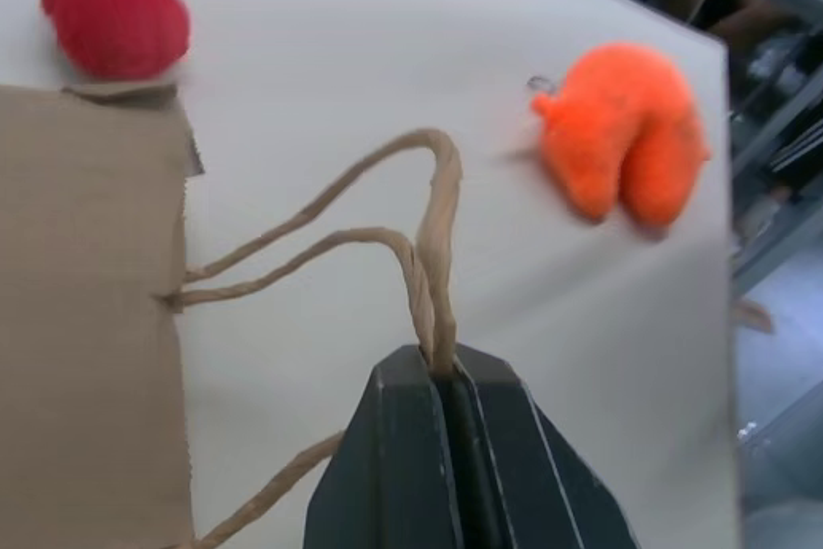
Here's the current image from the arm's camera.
Q1. Jaw opening for the orange toy at <623, 137> in cm? Reply in plain English.
A1. My estimate is 8.7cm.

Q2. Could you estimate how far the orange toy at <623, 137> is from the camera in cm? Reply in plain English.
A2. The orange toy at <623, 137> sits about 33.8cm away.

